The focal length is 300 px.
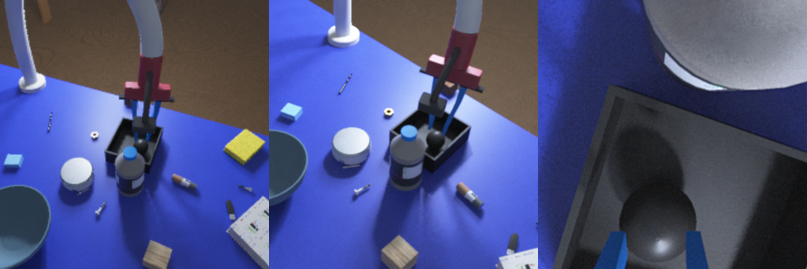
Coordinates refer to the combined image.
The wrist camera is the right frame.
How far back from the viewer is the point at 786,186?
0.187 metres

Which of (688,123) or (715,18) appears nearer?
(715,18)

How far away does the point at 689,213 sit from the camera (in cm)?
15.3

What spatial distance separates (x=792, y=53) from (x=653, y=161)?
0.124m

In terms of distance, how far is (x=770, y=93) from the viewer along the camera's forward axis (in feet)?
0.597

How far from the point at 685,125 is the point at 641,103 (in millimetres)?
51

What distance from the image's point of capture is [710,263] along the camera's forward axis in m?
0.193

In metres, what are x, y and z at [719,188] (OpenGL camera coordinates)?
(0.030, -0.034, -0.186)

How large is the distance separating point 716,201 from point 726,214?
0.011 meters

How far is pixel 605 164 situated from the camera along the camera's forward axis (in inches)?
7.12

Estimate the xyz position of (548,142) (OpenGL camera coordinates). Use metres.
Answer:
(-0.074, -0.005, -0.181)

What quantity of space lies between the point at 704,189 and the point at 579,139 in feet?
0.271

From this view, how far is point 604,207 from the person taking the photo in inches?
7.26

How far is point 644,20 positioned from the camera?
0.569ft

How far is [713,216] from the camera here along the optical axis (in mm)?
188

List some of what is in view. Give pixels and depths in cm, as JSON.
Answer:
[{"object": "tray", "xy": [730, 193], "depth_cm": 18.6}, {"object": "ball", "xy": [657, 222], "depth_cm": 14.4}, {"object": "bottle", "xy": [756, 31], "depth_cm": 6.5}]
